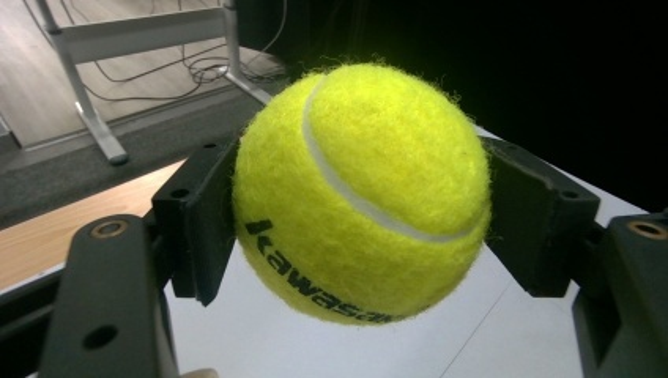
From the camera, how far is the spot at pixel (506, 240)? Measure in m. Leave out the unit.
0.094
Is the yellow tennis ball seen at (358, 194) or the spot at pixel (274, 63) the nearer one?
yellow tennis ball seen at (358, 194)
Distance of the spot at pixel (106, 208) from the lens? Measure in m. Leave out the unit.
0.389
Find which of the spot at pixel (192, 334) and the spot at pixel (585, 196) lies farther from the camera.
spot at pixel (192, 334)
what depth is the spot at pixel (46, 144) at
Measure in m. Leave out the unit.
1.395
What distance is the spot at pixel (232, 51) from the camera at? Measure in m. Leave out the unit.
1.858
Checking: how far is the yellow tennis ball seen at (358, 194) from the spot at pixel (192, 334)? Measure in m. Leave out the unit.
0.263
